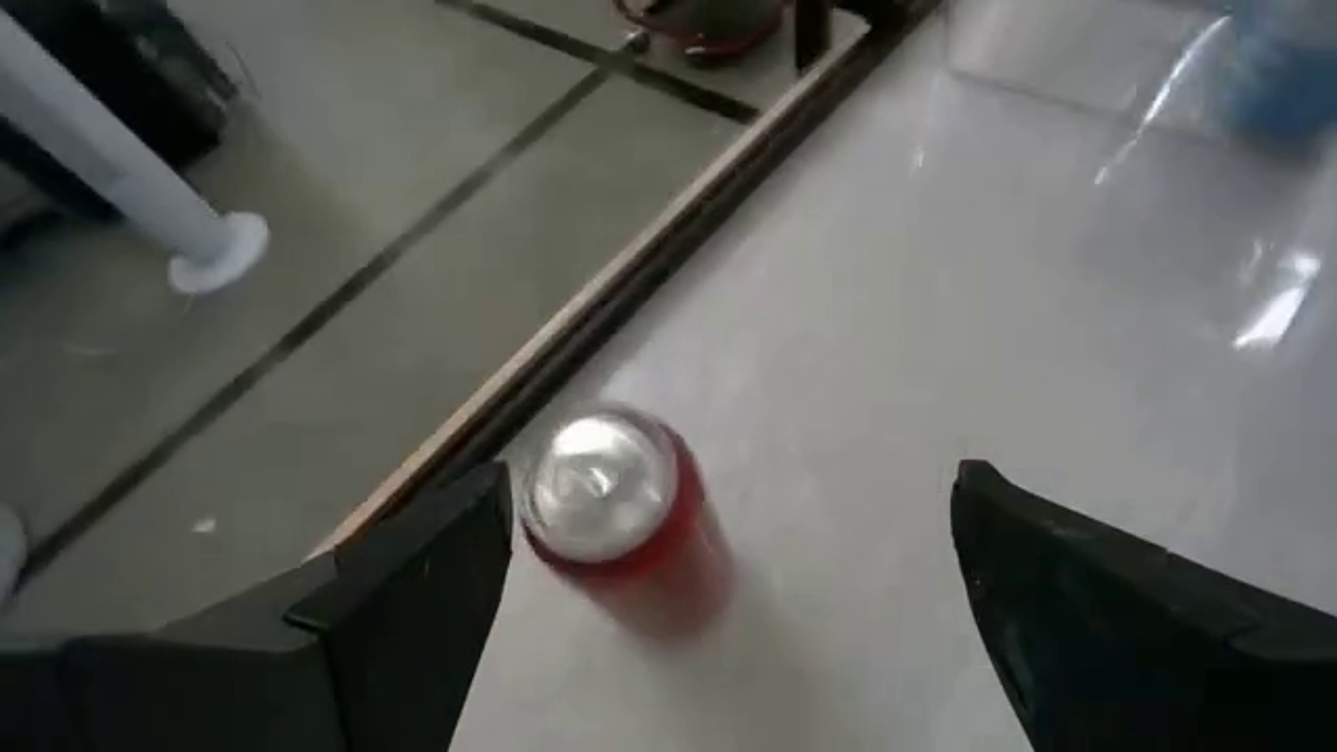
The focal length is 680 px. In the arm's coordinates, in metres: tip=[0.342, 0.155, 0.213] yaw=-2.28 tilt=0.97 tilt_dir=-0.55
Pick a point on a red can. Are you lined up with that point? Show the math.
Red can: pixel (623, 533)
Where the gripper would land if lowered straight down: (815, 712)
Gap right in the picture ~ -0.049 m
Gap up in the picture ~ 0.036 m
Picture right, in the arm's axes = (cos(yaw), sin(yaw)) = (cos(-2.28), sin(-2.28)) = (-0.651, -0.759)
Picture up, in the arm's axes = (-sin(yaw), cos(yaw)) = (0.759, -0.651)
Move = gap right * picture right + gap up * picture up = -0.049 * (-0.651, -0.759) + 0.036 * (0.759, -0.651) = (0.059, 0.014) m
Goal = tip + move = (0.342, 0.155) + (0.059, 0.014) = (0.401, 0.169) m
Length of the move = sqrt(0.059**2 + 0.014**2) = 0.061 m
Lined up (within 0.02 m)? 0.061 >= 0.02, so no
